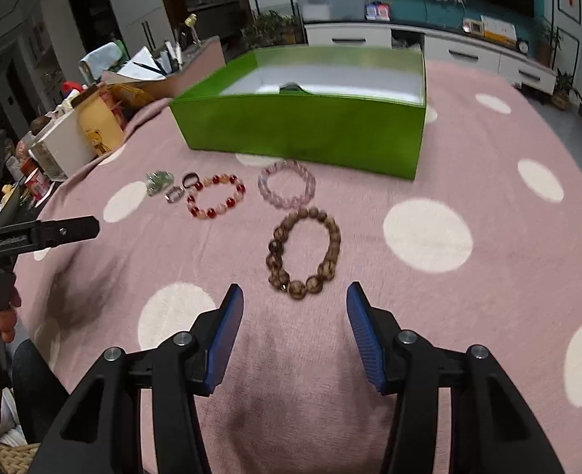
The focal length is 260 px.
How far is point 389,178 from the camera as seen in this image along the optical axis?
21.2 centimetres

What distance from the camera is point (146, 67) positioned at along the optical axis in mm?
375

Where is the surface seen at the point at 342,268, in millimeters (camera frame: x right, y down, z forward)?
(35, 22, 169)

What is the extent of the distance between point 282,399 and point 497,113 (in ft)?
1.48

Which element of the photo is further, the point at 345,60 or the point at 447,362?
the point at 345,60

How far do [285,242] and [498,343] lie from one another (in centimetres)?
17.0

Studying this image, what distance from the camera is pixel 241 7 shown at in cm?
254.0

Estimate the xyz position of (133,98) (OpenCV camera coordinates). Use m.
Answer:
(-0.345, -0.294, 0.413)

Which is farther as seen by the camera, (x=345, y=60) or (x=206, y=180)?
(x=345, y=60)

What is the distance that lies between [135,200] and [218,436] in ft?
0.86

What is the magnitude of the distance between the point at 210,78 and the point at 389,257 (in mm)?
319

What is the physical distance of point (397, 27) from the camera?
3.771ft

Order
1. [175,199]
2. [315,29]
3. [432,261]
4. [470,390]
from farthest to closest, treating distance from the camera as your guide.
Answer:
1. [315,29]
2. [175,199]
3. [432,261]
4. [470,390]

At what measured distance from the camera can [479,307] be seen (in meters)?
0.13

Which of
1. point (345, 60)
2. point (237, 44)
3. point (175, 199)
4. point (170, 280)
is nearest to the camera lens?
point (170, 280)

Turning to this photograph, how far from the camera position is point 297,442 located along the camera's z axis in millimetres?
107

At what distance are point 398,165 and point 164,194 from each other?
0.24m

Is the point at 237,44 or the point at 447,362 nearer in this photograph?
the point at 447,362

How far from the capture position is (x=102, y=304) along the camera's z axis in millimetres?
181

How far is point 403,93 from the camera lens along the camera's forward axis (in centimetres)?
30.7

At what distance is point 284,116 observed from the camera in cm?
20.7

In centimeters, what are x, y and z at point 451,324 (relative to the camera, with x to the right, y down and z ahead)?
(10.0, 5.6, 13.0)

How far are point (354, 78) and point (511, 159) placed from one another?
25.2cm
